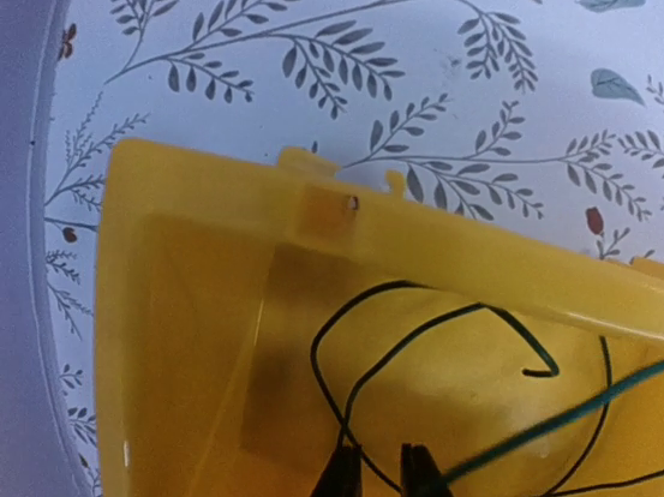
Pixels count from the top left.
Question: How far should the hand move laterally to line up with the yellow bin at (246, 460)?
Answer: Left by 0.051 m.

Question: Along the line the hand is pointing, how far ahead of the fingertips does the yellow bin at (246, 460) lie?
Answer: Approx. 0.027 m.

